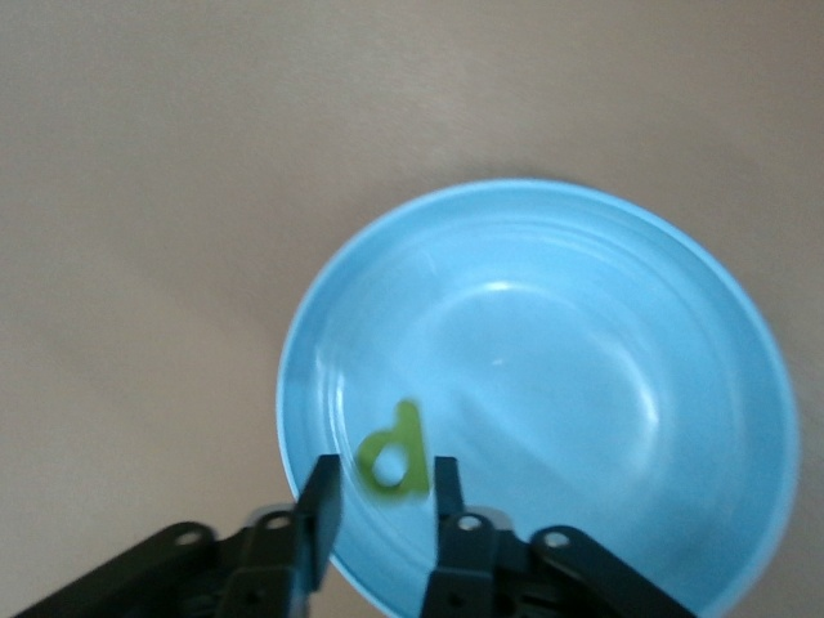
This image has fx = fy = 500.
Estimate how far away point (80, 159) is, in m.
0.258
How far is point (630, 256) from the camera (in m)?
0.188
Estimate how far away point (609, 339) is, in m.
0.200
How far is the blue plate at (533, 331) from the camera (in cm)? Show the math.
Actual span ≈ 19.5 cm
Opposite edges: (277, 398), (792, 398)
Span in the image = 792 − 277 = 515 px
Distance = focal length × actual span ÷ span in the image = 500 × 19.5 ÷ 515 = 18.9 cm
